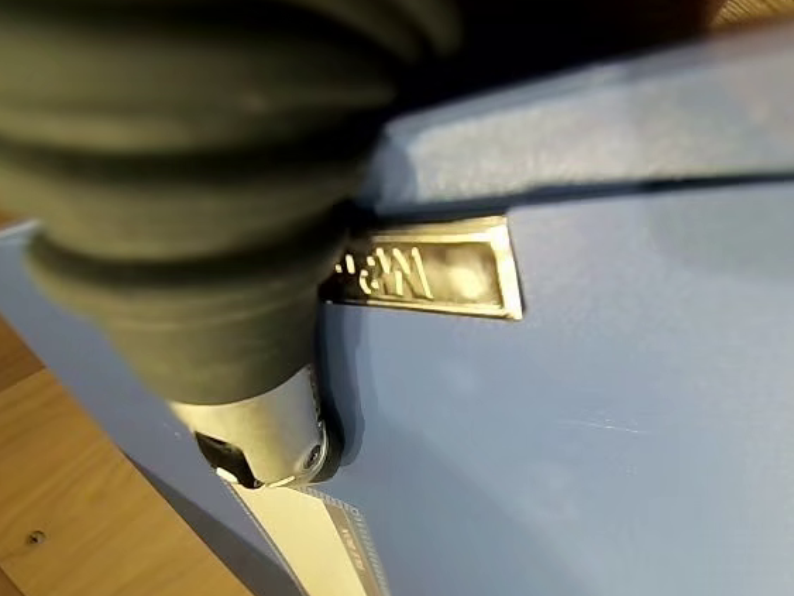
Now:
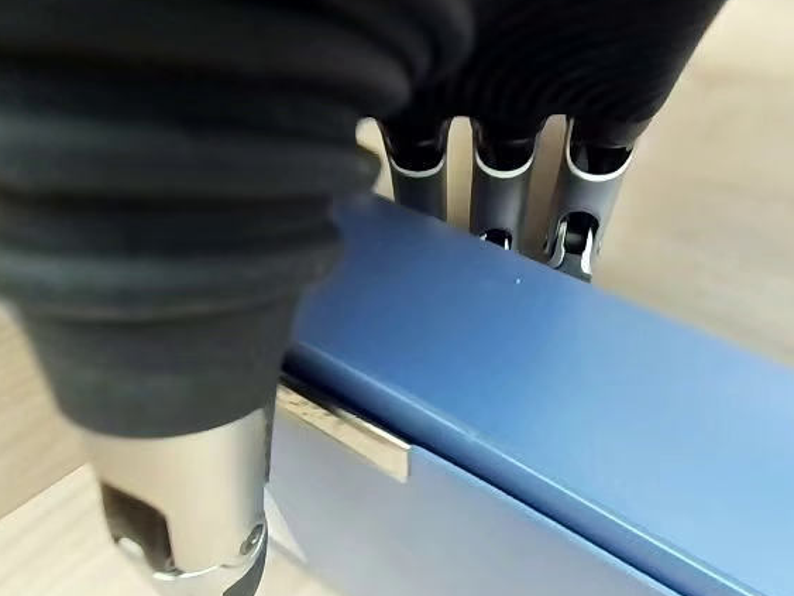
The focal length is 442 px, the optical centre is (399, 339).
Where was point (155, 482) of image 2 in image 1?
moved
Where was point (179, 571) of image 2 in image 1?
on the gripper
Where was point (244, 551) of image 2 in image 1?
on the gripper
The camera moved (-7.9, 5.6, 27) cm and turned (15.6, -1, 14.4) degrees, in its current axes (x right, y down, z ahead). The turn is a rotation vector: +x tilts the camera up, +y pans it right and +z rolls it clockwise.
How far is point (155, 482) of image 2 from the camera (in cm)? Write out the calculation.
Same point in image 1: it moved, so can't triangulate
Depth by eye ~ 6.4 cm
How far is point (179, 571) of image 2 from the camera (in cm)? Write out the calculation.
Same point in image 1: it moves with the camera, so can't triangulate
Depth by eye ~ 7.7 cm
